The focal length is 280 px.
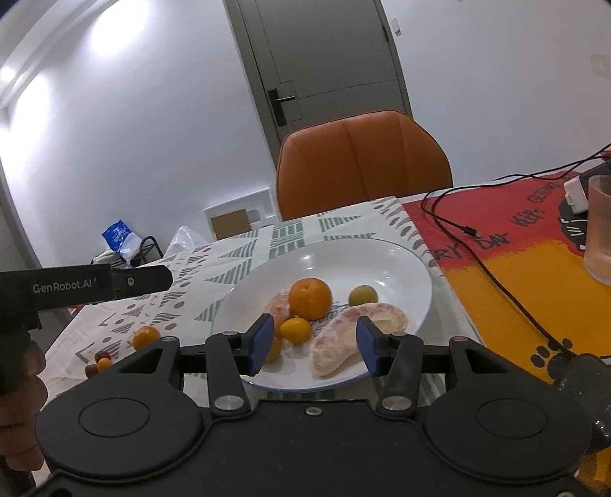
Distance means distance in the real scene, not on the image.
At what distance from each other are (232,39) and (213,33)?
0.444 ft

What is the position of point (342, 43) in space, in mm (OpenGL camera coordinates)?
(164, 1191, -1304)

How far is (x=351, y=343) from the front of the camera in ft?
0.706

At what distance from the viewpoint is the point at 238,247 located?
491 mm

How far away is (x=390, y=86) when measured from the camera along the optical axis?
142.1cm

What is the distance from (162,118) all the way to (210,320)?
1.675 meters

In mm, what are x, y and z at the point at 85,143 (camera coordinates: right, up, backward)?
(-1645, 789, -1445)

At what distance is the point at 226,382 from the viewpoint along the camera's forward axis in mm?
64

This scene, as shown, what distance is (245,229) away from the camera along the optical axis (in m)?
1.753

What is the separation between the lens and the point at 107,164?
1540mm

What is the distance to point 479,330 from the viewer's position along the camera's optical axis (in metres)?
0.208

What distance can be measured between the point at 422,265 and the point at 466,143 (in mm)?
1058

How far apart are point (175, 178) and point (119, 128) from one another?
574 mm

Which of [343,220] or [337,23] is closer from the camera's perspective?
[343,220]

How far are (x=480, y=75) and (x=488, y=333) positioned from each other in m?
0.949

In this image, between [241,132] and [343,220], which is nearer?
[343,220]

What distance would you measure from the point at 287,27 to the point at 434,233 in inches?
61.62

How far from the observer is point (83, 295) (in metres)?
0.106

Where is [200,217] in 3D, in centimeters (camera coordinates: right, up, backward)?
(-74.5, 22.9, -175.9)

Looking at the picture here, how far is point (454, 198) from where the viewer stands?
451 mm

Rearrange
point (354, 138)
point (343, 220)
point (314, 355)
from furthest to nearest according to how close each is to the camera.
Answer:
1. point (354, 138)
2. point (343, 220)
3. point (314, 355)

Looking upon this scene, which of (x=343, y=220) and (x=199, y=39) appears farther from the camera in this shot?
(x=199, y=39)

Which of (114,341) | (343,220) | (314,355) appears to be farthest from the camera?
(343,220)
